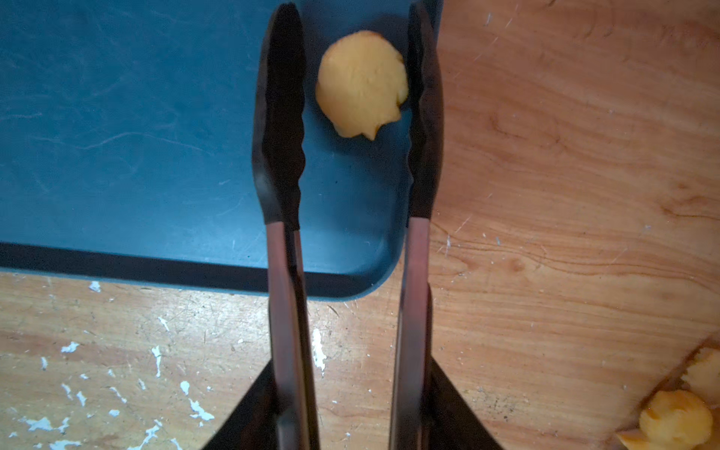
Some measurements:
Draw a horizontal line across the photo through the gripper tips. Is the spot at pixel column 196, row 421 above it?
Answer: no
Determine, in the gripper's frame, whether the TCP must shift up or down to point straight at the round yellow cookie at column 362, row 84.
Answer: up
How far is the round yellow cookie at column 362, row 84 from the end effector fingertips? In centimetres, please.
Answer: 10.4
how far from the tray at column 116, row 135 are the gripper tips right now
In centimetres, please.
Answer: 15.7
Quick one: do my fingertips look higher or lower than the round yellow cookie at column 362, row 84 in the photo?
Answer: lower
